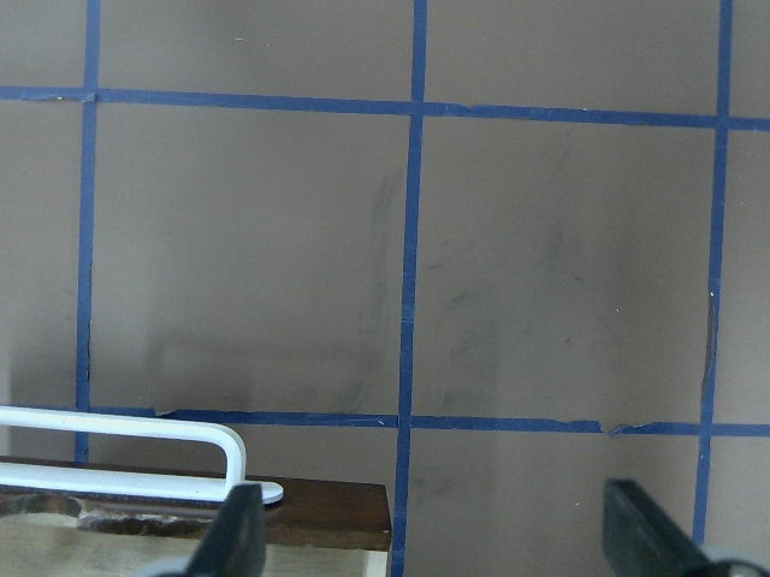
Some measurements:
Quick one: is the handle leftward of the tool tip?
yes
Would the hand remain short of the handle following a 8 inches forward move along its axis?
no
